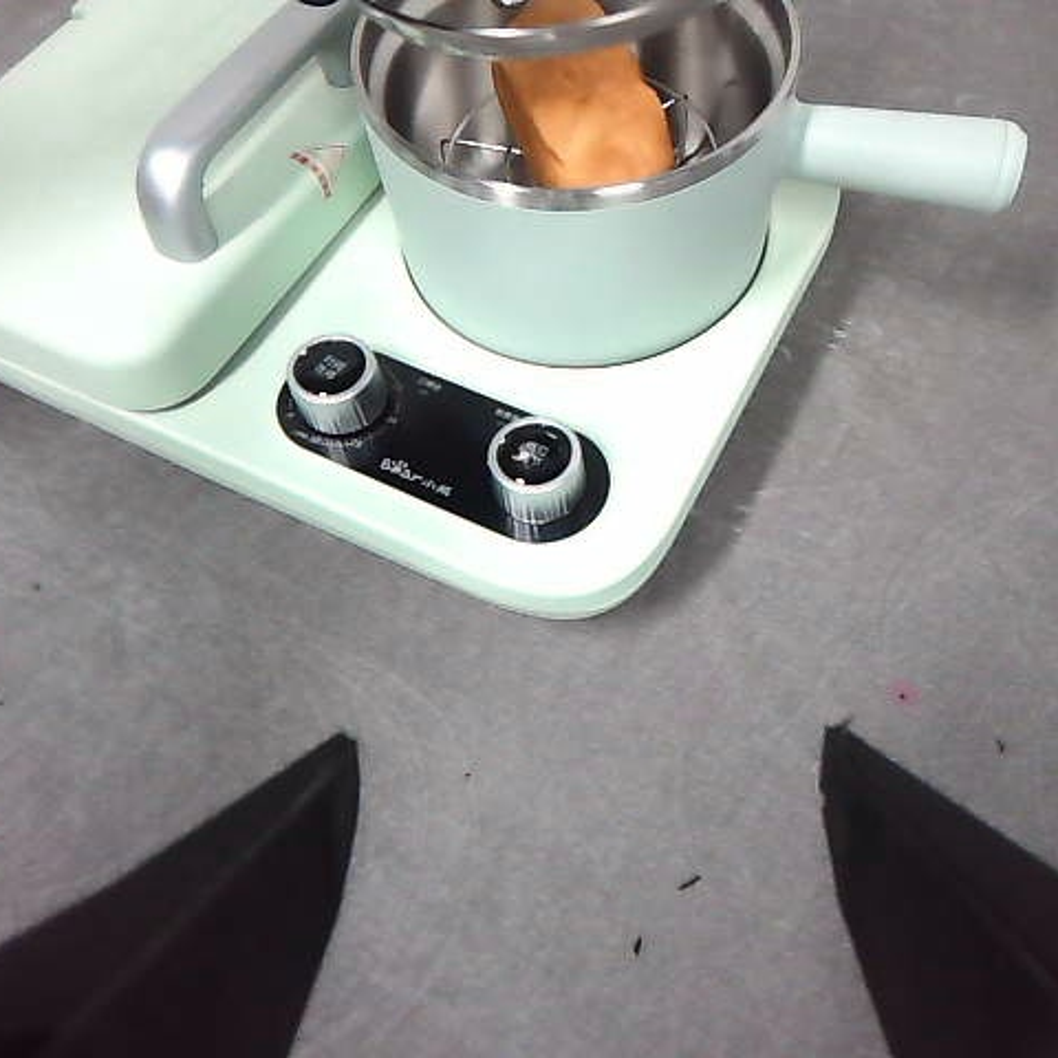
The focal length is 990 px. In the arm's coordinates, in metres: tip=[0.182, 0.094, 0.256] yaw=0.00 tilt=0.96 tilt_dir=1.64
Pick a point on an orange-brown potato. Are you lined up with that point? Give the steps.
Orange-brown potato: at (574, 106)
Spot straight below the gripper: (652, 1029)
Gap right in the image ≈ -0.015 m
Gap up in the image ≈ 0.268 m
Image right, in the arm's axes = (cos(yaw), sin(yaw)) = (cos(0.00), sin(0.00)) = (1.000, 0.000)
Image up, in the arm's axes = (-sin(yaw), cos(yaw)) = (0.000, 1.000)
Move = gap right × image right + gap up × image up = -0.015 × (1.000, 0.000) + 0.268 × (0.000, 1.000) = (-0.015, 0.268) m
Goal = tip + move = (0.182, 0.094) + (-0.015, 0.268) = (0.167, 0.362) m
Length of the move = √((-0.015)² + 0.268²) = 0.268 m
Lined up (within 0.02 m)? 0.268 ≥ 0.02, so no
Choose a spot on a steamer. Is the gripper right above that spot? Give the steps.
Steamer: at (591, 245)
Spot straight below the gripper: (652, 1029)
Gap right in the image ≈ -0.010 m
Gap up in the image ≈ 0.217 m
Image right, in the arm's axes = (cos(yaw), sin(yaw)) = (cos(0.00), sin(0.00)) = (1.000, 0.000)
Image up, in the arm's axes = (-sin(yaw), cos(yaw)) = (0.000, 1.000)
Move = gap right × image right + gap up × image up = -0.010 × (1.000, 0.000) + 0.217 × (0.000, 1.000) = (-0.010, 0.217) m
Goal = tip + move = (0.182, 0.094) + (-0.010, 0.217) = (0.172, 0.311) m
Length of the move = √((-0.010)² + 0.217²) = 0.217 m
Lined up (within 0.02 m)? 0.217 ≥ 0.02, so no
